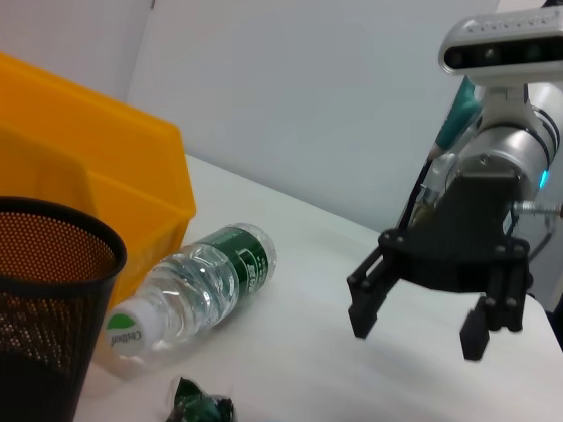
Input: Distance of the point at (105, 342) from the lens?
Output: It's roughly 15.9in from the lens.
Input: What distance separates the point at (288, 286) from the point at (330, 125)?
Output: They're about 11.8in apart.
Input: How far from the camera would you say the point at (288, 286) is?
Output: It's roughly 22.2in from the lens.
